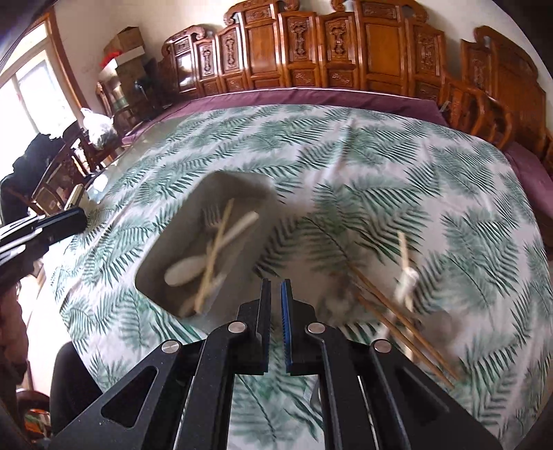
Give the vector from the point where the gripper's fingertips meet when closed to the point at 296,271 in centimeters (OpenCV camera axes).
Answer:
(2.4, 0.8, 12.1)

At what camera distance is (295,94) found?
0.929m

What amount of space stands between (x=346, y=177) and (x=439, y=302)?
238mm

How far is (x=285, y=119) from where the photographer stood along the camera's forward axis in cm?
50.1

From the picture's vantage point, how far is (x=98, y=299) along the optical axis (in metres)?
0.274

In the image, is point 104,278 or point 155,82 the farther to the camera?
point 155,82

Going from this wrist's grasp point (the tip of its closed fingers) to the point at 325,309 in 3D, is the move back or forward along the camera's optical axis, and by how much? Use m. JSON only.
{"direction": "forward", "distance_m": 0.087}

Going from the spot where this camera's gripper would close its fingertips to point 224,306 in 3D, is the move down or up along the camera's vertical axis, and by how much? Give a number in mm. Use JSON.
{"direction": "down", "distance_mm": 39}

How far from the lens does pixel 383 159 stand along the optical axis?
34.4 centimetres

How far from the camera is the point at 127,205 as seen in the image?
1.373 feet

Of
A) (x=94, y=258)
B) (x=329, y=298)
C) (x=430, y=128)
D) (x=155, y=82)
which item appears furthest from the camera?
(x=155, y=82)

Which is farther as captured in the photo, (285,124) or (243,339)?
(285,124)

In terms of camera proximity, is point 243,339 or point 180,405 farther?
point 243,339

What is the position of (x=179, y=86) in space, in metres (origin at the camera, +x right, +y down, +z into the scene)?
(-0.804, -1.238, 1.349)

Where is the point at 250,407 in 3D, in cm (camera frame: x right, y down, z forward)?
(-2.5, 17.8, 16.3)

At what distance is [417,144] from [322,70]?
0.909 m

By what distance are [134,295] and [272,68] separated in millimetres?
1347

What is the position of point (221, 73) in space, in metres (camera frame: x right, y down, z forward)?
(-0.379, -1.123, 1.156)

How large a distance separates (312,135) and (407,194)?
245 millimetres

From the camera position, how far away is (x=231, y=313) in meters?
0.230

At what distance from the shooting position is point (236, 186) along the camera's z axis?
323 millimetres

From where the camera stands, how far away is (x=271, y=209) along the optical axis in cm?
26.9

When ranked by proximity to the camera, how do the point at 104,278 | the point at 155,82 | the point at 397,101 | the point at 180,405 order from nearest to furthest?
1. the point at 180,405
2. the point at 104,278
3. the point at 397,101
4. the point at 155,82

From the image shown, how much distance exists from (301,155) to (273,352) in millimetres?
333

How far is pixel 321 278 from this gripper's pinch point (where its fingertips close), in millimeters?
122

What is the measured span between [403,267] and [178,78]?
1977 millimetres

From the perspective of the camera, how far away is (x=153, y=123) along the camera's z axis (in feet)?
3.918
